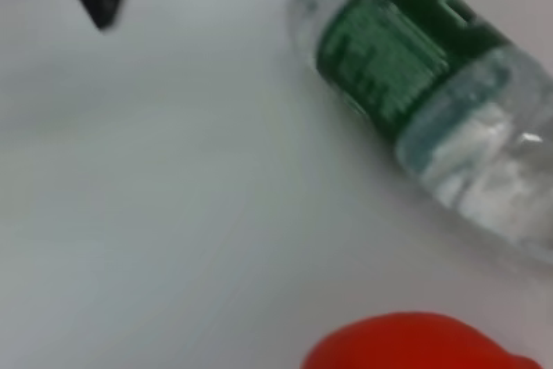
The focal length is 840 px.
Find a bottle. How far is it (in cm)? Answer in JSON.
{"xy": [494, 138], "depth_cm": 29.0}
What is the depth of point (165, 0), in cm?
41.5
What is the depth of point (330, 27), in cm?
32.9
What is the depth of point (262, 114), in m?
0.370
